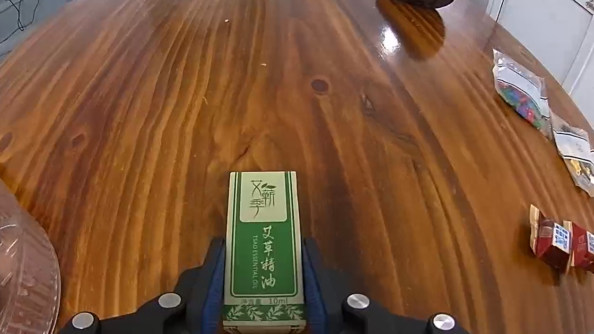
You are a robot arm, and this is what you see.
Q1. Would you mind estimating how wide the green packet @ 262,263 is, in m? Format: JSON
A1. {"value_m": 0.029}

